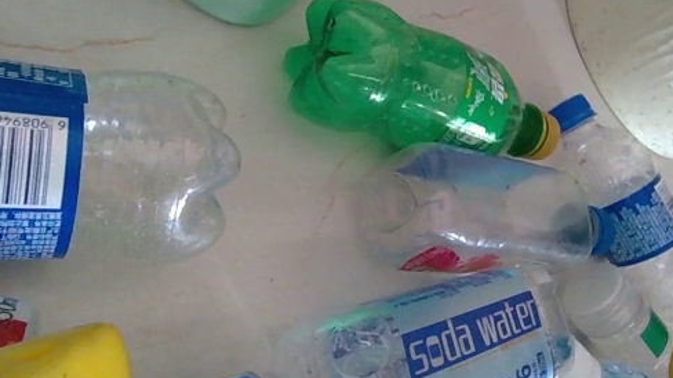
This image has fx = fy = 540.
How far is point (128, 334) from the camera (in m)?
0.19
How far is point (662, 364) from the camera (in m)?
0.30
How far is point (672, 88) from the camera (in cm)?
42.4
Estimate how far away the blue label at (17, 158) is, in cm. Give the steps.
Physical size ≈ 5.3 cm
Edge pixels: (17, 62), (17, 257)
Apparent size = 257 - 62 = 195 px
Distance from the camera = focal length * physical size / apparent size = 540 * 5.3 / 195 = 14.7 cm
